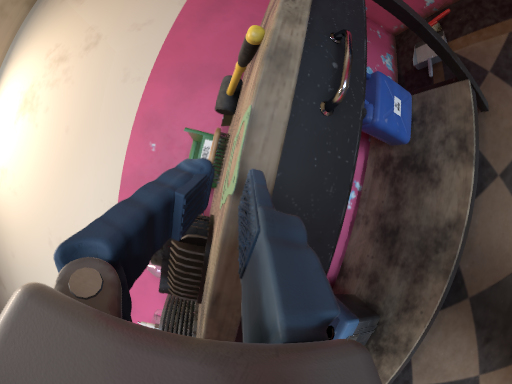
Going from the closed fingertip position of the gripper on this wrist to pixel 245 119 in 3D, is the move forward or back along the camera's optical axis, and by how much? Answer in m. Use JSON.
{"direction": "forward", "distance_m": 0.029}

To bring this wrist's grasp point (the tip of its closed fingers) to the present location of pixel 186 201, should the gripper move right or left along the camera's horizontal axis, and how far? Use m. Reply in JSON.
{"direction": "left", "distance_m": 0.022}

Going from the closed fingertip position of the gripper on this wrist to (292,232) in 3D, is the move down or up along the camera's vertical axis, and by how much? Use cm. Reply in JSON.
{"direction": "down", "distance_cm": 1.8}

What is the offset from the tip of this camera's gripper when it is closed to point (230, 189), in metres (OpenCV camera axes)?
(-0.011, 0.001, 0.018)

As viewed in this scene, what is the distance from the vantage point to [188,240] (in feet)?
0.94

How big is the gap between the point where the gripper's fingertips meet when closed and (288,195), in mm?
111

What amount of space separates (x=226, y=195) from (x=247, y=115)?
7.4cm

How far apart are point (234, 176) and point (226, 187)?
0.06 metres

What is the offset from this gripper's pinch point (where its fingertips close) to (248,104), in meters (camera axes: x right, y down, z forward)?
(0.002, -0.082, 0.044)

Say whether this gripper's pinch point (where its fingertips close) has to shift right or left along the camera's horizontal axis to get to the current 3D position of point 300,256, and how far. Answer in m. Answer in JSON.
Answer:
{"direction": "right", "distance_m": 0.024}

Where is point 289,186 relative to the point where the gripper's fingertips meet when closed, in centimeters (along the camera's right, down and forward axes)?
(4.9, -0.4, 9.9)

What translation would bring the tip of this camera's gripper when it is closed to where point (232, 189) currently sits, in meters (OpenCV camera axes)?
(-0.008, 0.001, 0.004)

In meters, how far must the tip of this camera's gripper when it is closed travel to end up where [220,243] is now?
0.06

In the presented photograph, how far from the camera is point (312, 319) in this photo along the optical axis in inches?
1.77

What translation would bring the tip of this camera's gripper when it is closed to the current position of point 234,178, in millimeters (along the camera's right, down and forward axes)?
(-7, -8, 12)

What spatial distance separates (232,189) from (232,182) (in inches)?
0.48

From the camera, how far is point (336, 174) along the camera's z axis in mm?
255

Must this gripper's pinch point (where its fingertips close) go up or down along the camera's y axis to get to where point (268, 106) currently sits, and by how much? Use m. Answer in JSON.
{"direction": "up", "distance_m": 0.073}

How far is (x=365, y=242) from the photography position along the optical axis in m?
0.80

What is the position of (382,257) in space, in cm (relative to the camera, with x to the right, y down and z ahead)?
(49.4, 25.6, 67.7)
